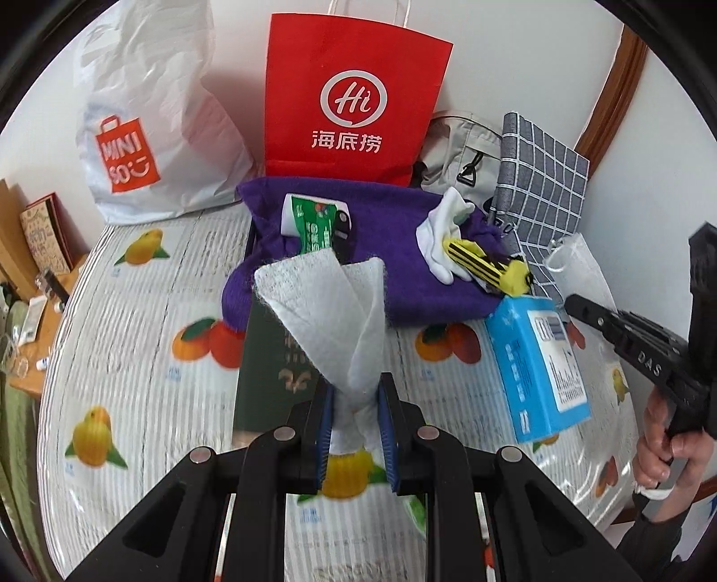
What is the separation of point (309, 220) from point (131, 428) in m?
0.284

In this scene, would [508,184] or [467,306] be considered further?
[508,184]

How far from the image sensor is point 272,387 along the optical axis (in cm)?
16.9

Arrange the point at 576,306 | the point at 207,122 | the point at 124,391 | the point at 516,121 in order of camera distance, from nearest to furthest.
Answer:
the point at 576,306, the point at 124,391, the point at 207,122, the point at 516,121

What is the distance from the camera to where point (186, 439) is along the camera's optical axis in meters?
0.185

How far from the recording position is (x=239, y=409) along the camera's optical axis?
15.8 cm

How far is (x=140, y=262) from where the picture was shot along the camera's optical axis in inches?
10.45

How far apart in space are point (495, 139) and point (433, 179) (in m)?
0.135

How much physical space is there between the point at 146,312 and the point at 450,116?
0.493 m

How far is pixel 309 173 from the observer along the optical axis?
365 mm

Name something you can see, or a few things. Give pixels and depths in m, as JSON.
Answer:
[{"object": "white cloth", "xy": [332, 309], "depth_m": 0.116}, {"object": "table", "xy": [134, 339], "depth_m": 0.218}]

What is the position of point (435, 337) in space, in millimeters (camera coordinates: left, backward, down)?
(-88, -288, 29)

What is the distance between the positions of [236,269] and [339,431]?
18.5 centimetres

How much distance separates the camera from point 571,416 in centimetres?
19.9

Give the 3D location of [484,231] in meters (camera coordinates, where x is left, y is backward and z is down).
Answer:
(-0.195, -0.368, -0.119)

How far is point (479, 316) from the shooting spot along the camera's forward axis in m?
0.302

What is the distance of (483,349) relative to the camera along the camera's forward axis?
293 mm

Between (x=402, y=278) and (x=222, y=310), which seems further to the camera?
(x=402, y=278)
